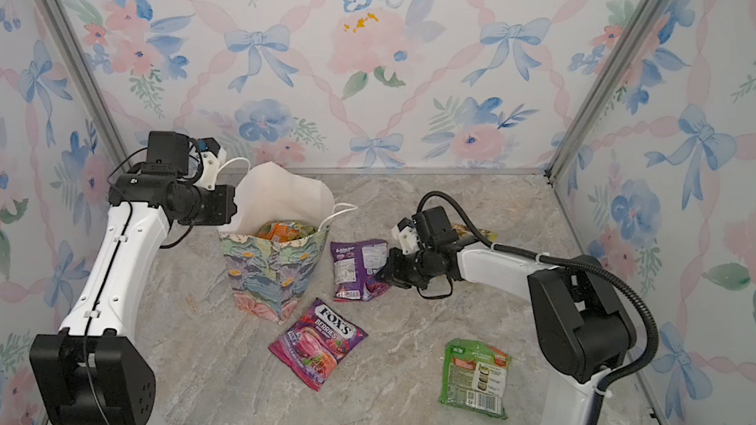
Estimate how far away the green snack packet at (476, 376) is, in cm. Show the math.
Edges: (473, 412), (479, 340)
Actual span: about 14.3 cm
Apparent span = sqrt((479 - 473)^2 + (412 - 340)^2) = 72 px
Focal length: about 450 px
Distance from the camera = focal length * actual span / apparent span = 450 * 14.3 / 72 = 89.4 cm
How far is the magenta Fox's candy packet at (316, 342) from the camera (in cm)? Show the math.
Edges: (294, 323), (338, 361)
Actual span: about 11.5 cm
Apparent span = sqrt((338 - 294)^2 + (361 - 323)^2) = 58 px
Distance from the camera = focal length * actual span / apparent span = 450 * 11.5 / 58 = 89.2 cm
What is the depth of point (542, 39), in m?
0.979
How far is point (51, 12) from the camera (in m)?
0.885
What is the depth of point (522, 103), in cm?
110.8
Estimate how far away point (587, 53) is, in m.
1.004
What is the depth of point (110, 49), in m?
0.988
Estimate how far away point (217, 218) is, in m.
0.733
